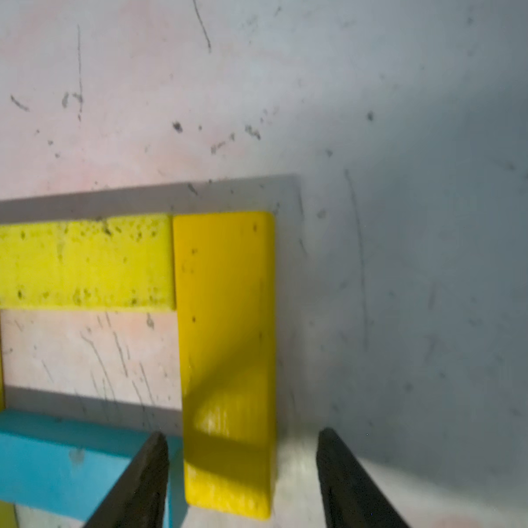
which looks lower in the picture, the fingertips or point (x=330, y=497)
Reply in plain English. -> Point (x=330, y=497) is lower in the picture.
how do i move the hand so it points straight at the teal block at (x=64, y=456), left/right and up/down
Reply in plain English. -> Approximately 2.6in to the left and 0.9in down.
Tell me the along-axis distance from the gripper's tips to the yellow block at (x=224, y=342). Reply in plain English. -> 0.5in.
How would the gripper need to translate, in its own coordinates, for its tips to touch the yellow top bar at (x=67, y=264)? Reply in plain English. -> 2.4in to the left, 1.7in up and 1.3in forward in the gripper frame.
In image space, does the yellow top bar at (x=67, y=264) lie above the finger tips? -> Yes.
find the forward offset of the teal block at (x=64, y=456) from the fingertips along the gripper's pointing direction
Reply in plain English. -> It's 0.4in.
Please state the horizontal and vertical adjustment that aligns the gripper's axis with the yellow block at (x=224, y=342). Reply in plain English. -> Shift it 0.2in to the left and 1.1in up.
